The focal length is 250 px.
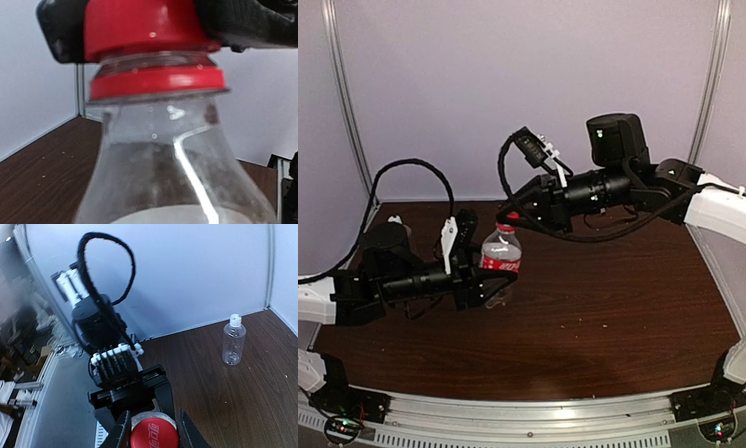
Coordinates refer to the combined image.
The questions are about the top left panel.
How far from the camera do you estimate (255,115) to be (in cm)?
67.4

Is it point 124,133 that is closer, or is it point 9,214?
point 124,133

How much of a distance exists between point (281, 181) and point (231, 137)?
0.698ft

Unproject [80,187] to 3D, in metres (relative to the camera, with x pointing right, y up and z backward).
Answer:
(-0.159, -0.166, -0.524)

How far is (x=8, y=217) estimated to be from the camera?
41.7 cm

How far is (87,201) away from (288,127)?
720 mm

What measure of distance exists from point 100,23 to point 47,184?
0.561m

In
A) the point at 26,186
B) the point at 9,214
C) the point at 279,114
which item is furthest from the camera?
the point at 279,114

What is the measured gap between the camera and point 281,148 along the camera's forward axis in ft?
2.196

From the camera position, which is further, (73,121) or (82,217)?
(73,121)

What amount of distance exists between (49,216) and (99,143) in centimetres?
30.8

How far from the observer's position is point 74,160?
2.045 feet

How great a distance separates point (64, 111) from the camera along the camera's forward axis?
85.3 centimetres

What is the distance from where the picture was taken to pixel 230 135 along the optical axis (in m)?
0.727

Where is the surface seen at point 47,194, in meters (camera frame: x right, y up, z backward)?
(-0.228, -0.175, -0.492)

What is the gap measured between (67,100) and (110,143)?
2.806 feet

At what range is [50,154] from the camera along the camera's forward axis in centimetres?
64.0

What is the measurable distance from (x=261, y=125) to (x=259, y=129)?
0.015 meters

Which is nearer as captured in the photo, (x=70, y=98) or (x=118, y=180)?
(x=118, y=180)

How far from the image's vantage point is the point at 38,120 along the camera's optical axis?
744mm

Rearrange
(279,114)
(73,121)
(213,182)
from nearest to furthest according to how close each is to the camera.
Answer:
(213,182) < (279,114) < (73,121)

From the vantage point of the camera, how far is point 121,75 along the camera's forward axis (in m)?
0.049

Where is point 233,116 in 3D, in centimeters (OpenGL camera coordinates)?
(25.3, -1.1, -70.4)
